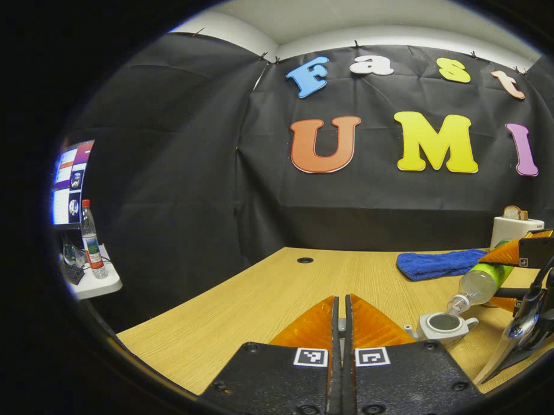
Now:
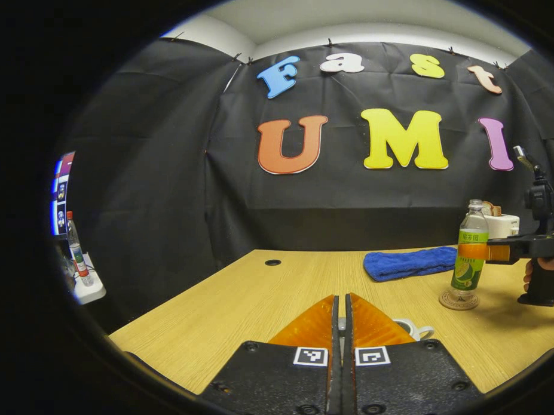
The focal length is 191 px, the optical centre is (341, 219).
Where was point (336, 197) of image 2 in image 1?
[370, 197]
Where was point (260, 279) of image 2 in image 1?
[291, 277]
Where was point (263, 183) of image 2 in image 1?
[296, 181]
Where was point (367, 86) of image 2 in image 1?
[398, 89]
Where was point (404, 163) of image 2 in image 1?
[436, 166]
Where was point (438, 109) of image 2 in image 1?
[467, 113]
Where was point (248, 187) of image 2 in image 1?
[280, 185]
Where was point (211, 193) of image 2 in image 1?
[242, 190]
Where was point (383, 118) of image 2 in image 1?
[415, 121]
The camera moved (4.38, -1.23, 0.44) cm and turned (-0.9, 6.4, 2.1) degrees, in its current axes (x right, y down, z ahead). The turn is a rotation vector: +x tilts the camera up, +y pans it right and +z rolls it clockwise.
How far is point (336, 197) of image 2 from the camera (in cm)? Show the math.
Same point in image 1: (370, 197)
Lens distortion: small
Corrected for the turn = (370, 197) rotated by (0.9, -6.4, -2.1) degrees = (348, 194)
Parallax in x = 348 - 336 = 12 px
Pixels from centre = 348 - 341 = 7 px
Depth = (focal length × move right - pixels from centre × move ahead) / parallax = (191 × 4.38 - 7 × 0.44) / 12 = (836.58 - 3.08) / 12 = 833.5 / 12 = 69.5 cm
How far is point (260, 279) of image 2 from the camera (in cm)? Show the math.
Same point in image 1: (291, 277)
Lens distortion: too large to triangulate
Estimated depth ≈ 43.3 cm
